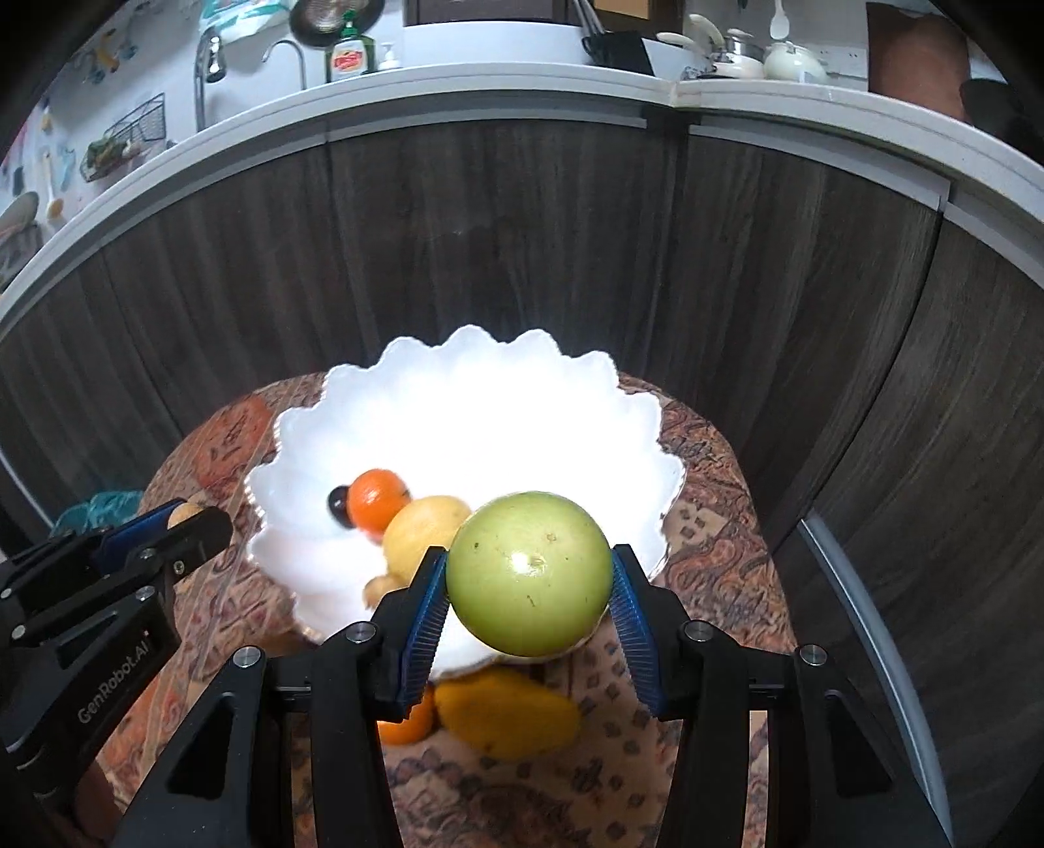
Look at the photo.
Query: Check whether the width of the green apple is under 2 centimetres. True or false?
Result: false
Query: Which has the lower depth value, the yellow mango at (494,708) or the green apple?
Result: the green apple
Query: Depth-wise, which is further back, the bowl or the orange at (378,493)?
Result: the bowl
